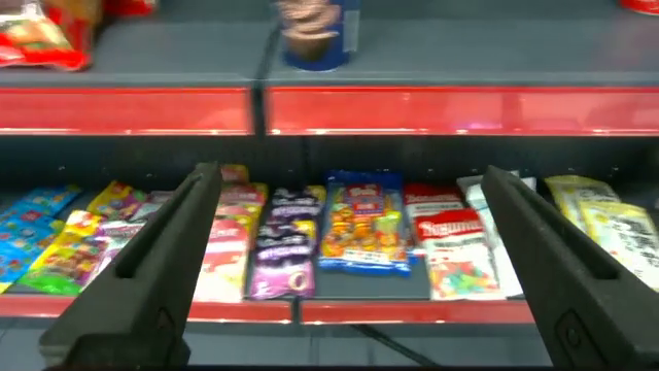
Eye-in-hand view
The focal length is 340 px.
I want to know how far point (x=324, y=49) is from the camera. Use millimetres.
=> 275 mm
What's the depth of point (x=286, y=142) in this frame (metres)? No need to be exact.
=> 0.69 m
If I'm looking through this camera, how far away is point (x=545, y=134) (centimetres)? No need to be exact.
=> 29 cm
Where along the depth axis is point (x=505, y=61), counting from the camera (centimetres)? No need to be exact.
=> 30 cm
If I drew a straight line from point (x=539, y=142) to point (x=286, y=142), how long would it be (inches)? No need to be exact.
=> 20 in
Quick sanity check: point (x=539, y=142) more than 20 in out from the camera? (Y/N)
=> Y
